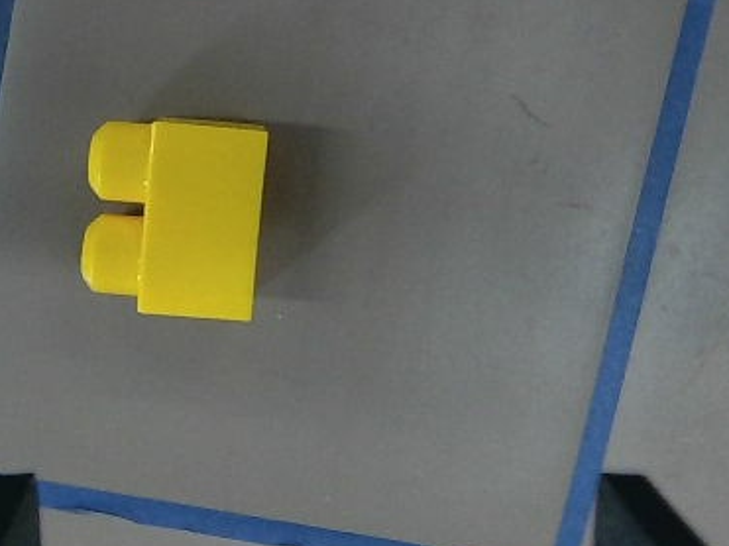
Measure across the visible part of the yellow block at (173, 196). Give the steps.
Physical size ≈ 6.0 cm
Edges: (164, 312), (180, 121)
Size in the image = √((180 − 164)² + (312 − 121)²) = 192 px
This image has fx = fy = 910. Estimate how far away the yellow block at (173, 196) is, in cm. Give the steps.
Depth = focal length × physical size ÷ size in the image = 910 × 6.0 ÷ 192 = 28.4 cm
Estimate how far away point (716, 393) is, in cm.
30.5
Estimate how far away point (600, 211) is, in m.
0.295
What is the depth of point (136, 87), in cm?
28.8
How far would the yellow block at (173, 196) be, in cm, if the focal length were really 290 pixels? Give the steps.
Depth = focal length × physical size ÷ size in the image = 290 × 6.0 ÷ 192 = 9.1 cm
